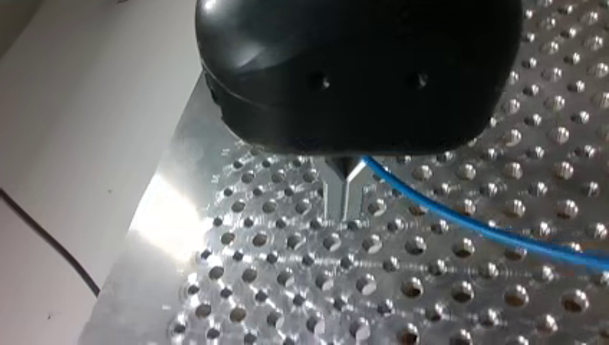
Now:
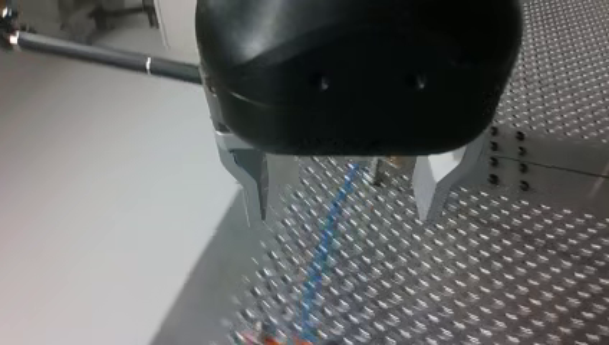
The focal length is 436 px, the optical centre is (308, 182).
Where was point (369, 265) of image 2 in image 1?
out of view
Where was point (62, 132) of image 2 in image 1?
[137, 72]
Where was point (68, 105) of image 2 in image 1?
[134, 47]
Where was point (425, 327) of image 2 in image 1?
out of view
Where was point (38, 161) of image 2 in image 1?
[126, 102]
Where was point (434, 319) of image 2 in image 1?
out of view
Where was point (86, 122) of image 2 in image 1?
[154, 56]
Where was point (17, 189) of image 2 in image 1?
[118, 130]
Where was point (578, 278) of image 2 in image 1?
out of view
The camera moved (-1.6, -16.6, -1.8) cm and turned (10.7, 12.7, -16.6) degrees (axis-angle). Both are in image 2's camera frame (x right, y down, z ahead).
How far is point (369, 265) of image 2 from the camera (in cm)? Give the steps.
Same point in image 1: out of view, so can't triangulate
Depth by eye ≈ 38.7 cm
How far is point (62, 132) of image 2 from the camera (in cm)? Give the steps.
Same point in image 1: (137, 72)
Lens distortion: small
Without the rotation = (137, 72) rotated by (-10.7, -12.7, 16.6) degrees = (56, 86)
Disparity in y = 86 − 132 = -46 px
Pixels from centre = 86 − 182 = -96 px
Depth = (focal length × move down − pixels from centre × move ahead) / disparity = (436 × (-16.6) − (-96) × (-1.8)) / (-46) = (-7237.6 − 172.8) / (-46) = -7410.4 / (-46) = 161.1 cm
